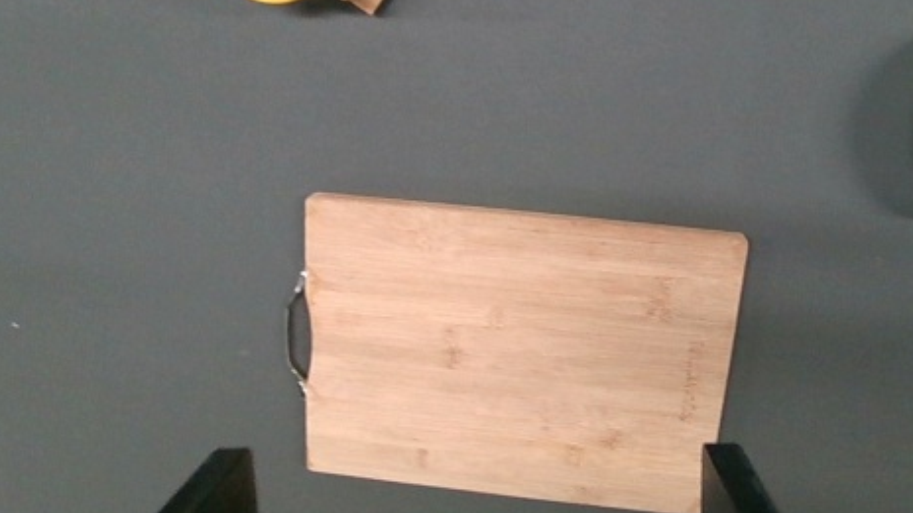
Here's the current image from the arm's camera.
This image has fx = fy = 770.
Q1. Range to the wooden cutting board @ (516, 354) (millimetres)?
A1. 596 millimetres

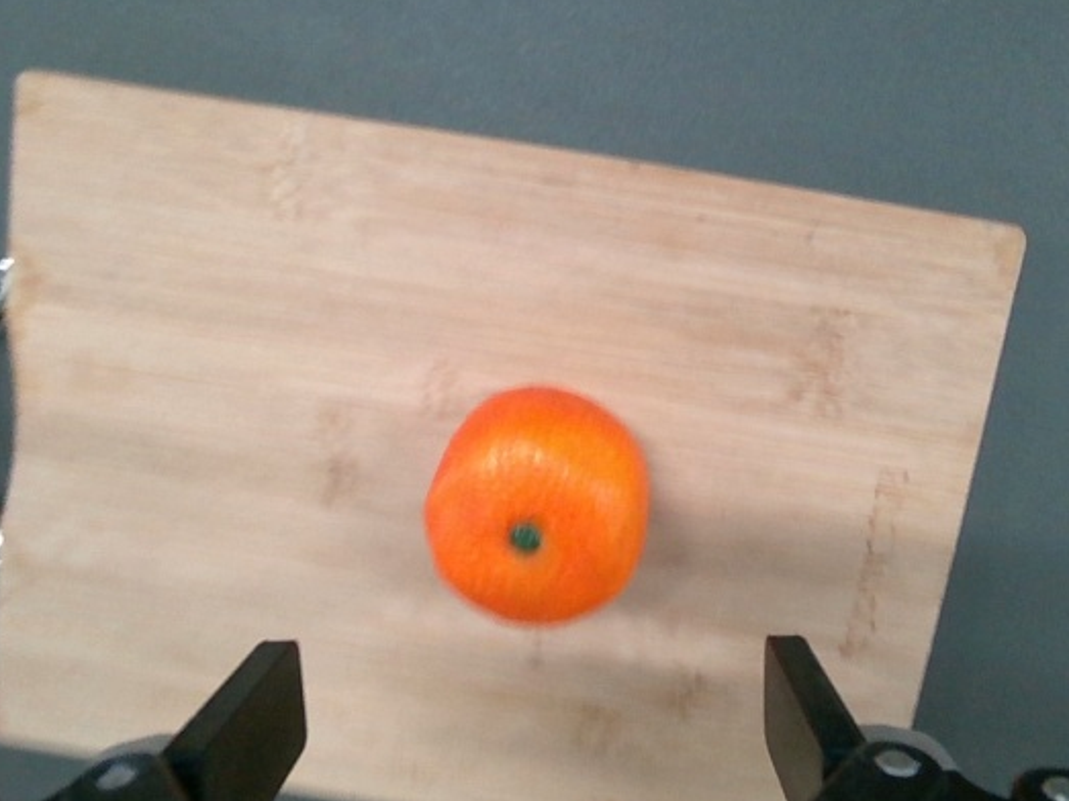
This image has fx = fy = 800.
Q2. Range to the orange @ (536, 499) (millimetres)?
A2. 214 millimetres

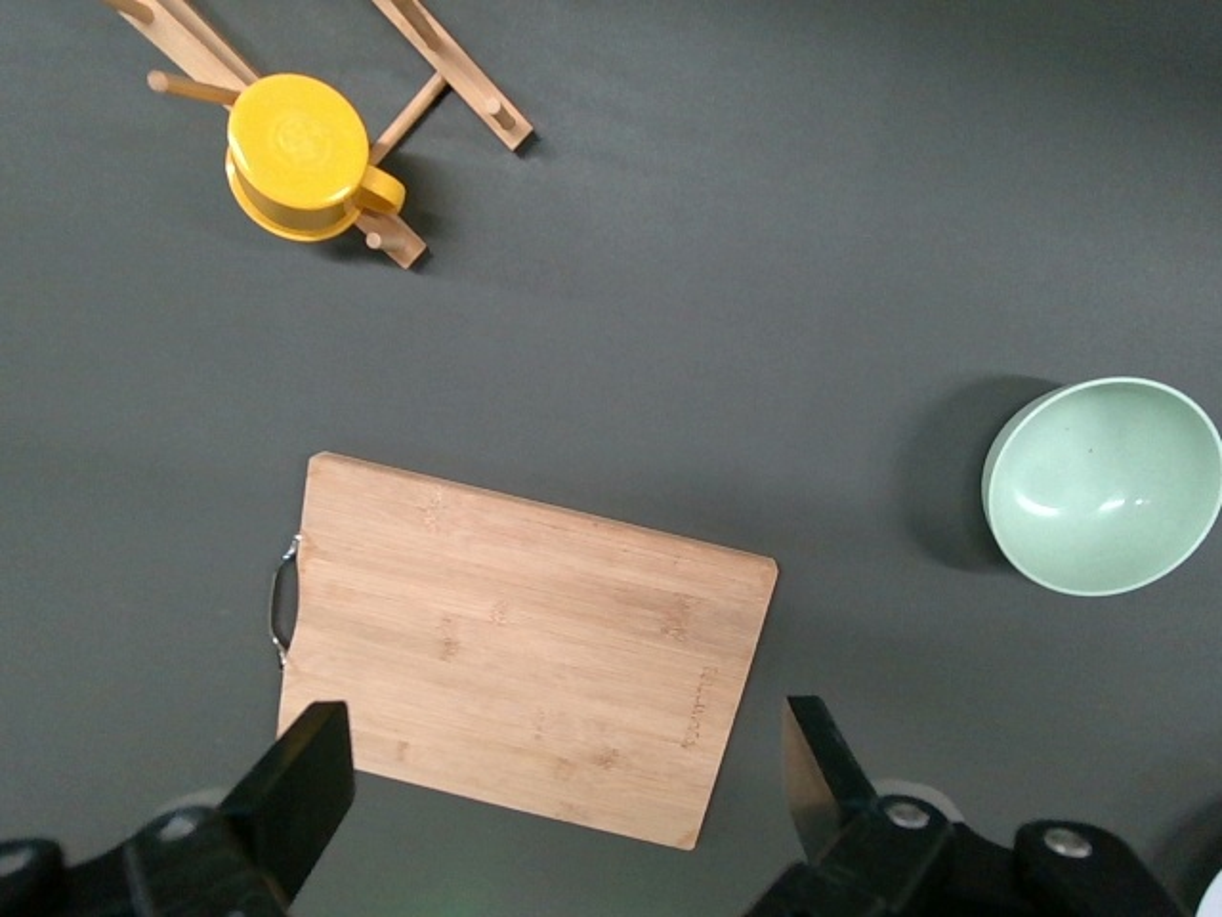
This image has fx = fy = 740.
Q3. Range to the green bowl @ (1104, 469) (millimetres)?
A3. 477 millimetres

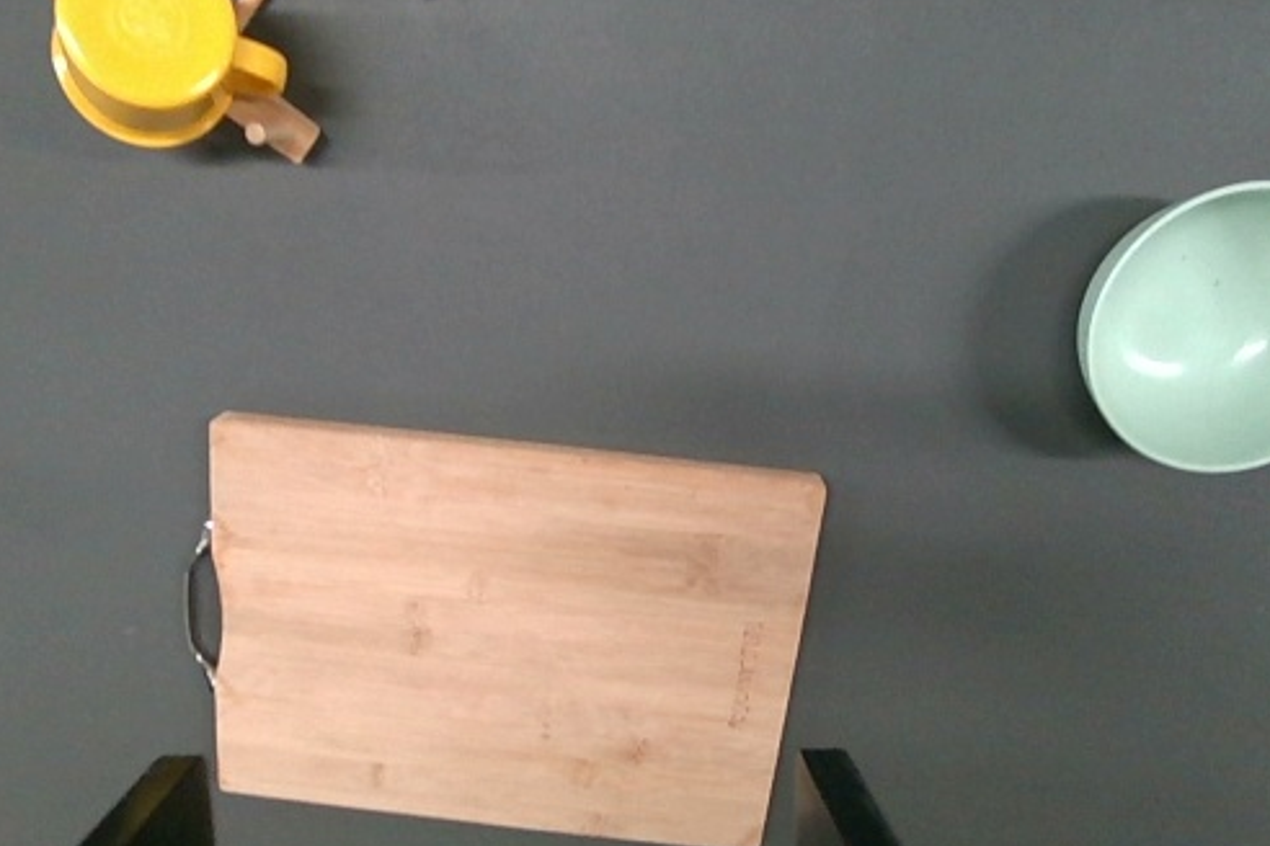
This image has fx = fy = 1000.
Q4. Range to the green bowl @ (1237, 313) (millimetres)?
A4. 493 millimetres

